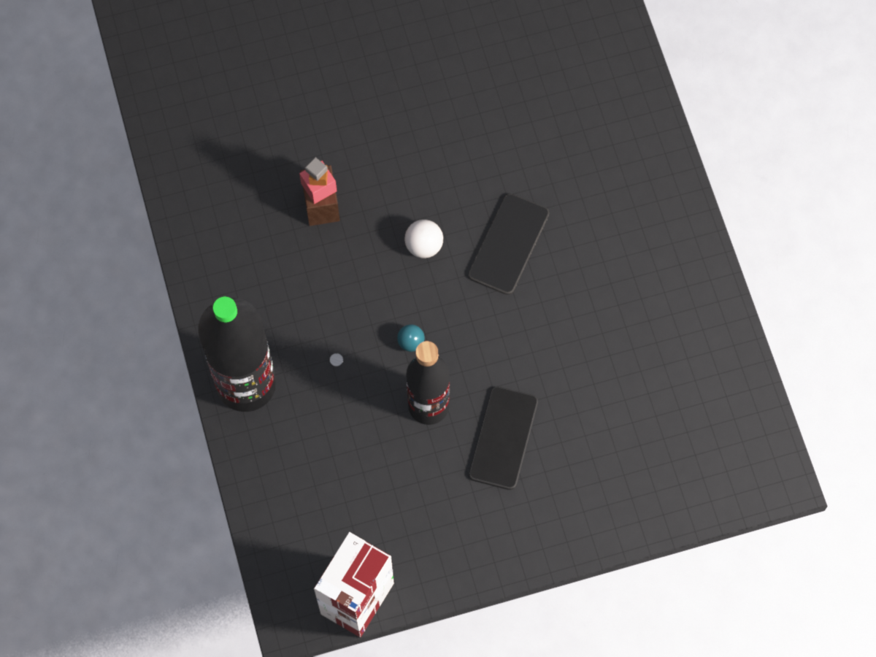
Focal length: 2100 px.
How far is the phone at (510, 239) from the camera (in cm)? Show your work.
Actual span ≈ 15.0 cm
Endpoints: (488, 287), (528, 201)
Span in pixels = √((528 - 488)² + (287 - 201)²) = 95 px
Distance = focal length · actual span / span in pixels = 2100 · 15.0 / 95 = 331.6 cm
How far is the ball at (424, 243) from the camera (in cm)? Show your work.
Actual span ≈ 5.5 cm
Endpoints: (424, 220), (424, 257)
Span in pixels = 257 - 220 = 37 px
Distance = focal length · actual span / span in pixels = 2100 · 5.5 / 37 = 312.2 cm
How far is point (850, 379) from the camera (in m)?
3.702
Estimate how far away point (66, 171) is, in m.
3.851
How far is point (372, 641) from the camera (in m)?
3.545
